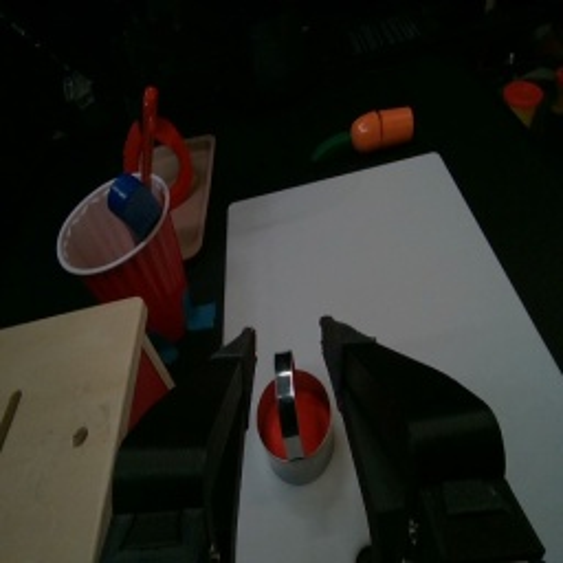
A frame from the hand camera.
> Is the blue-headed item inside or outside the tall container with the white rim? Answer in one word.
Inside
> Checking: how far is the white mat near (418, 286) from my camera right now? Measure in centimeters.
around 34.0 cm
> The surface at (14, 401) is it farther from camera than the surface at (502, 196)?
no
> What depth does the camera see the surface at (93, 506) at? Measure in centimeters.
around 17.0 cm
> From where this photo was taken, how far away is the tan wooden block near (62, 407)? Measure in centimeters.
around 20.5 cm
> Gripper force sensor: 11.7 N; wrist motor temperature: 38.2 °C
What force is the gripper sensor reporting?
The gripper force sensor reports 11.7 N.
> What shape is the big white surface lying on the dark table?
It is a flat rectangle.
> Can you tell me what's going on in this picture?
A dimly lit tabletop is seen from above a black two-fingered gripper, with several colorful objects and a wooden piece scattered around a pale board.
